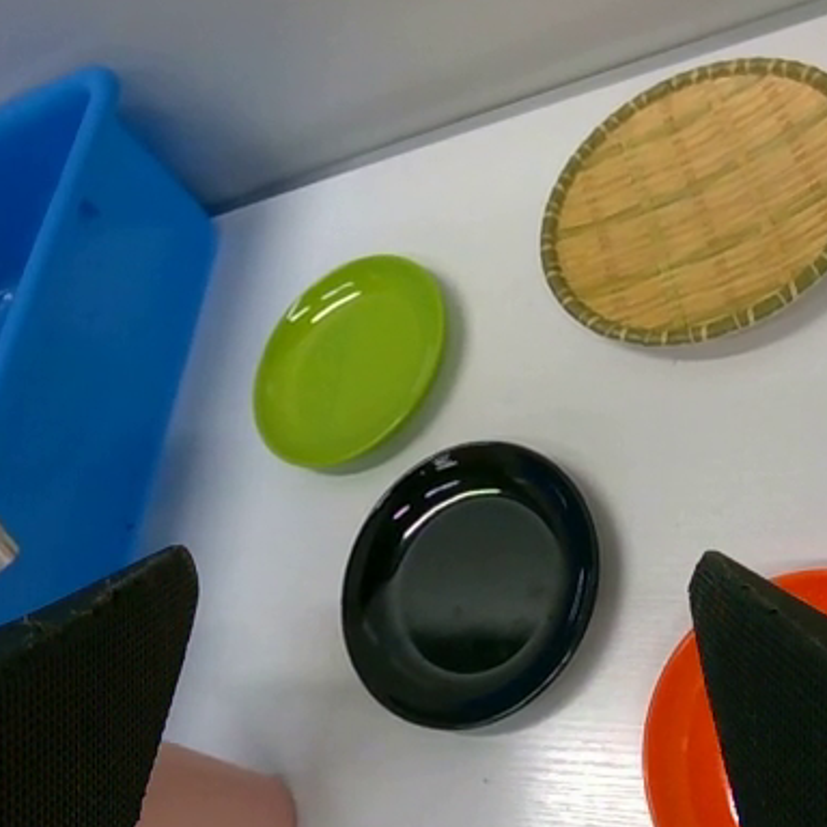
Vertical direction in the photo, the black plate at x=470, y=576 to the lime green plate at x=352, y=358: up.
Toward the lime green plate at x=352, y=358, the woven plate at x=720, y=192 needs a camera-frame move of 212 mm left, 78 mm down and 98 mm forward.
Carrying the black plate at x=470, y=576 to the woven plate at x=720, y=192 means a horizontal move to the right in the frame.
